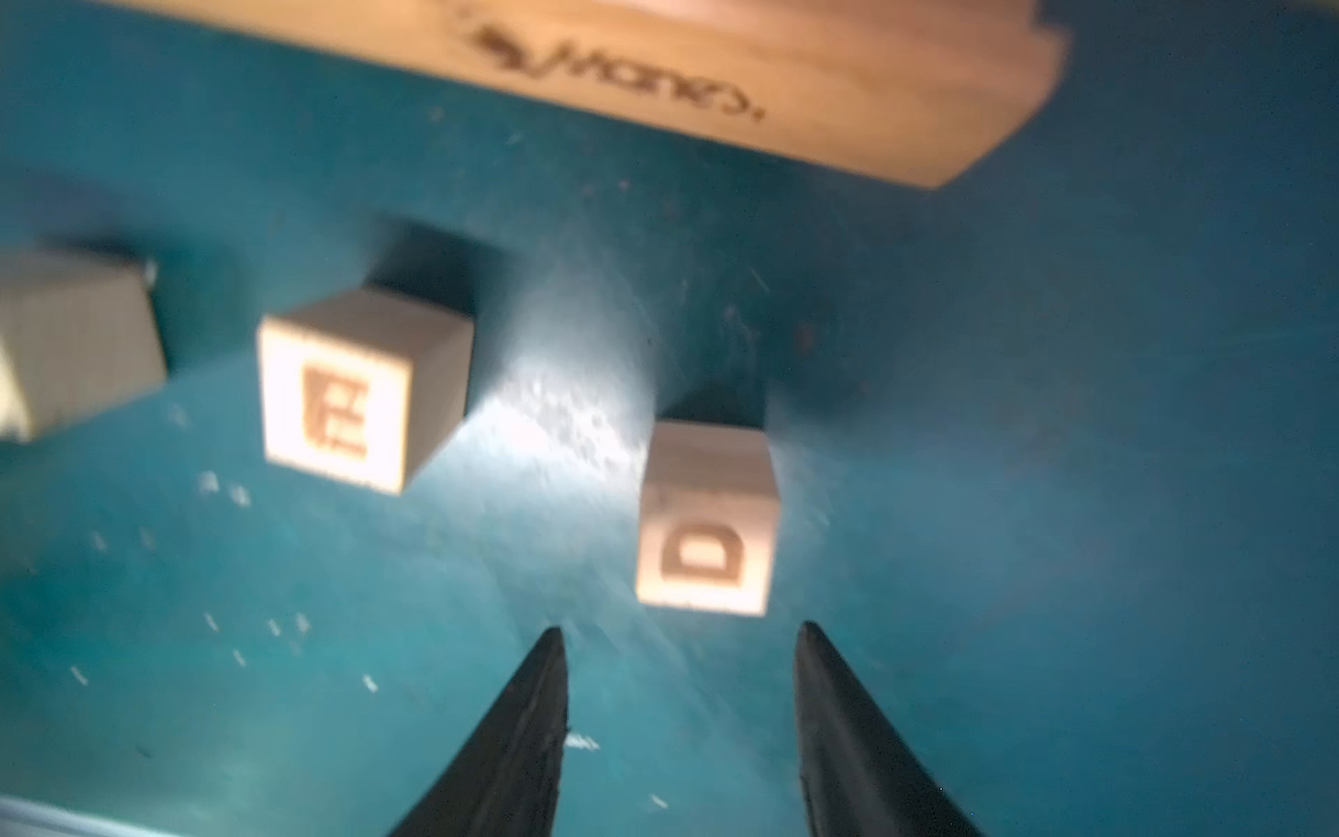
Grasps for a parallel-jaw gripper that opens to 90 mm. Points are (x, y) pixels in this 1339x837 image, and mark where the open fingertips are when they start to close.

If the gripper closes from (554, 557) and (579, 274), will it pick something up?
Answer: No

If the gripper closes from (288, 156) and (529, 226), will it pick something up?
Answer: No

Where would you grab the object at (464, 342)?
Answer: [[385, 195], [391, 499]]

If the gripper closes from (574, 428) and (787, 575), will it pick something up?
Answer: Yes

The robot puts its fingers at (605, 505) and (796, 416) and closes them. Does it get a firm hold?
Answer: Yes

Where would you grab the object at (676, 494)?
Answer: [[606, 472], [801, 497]]

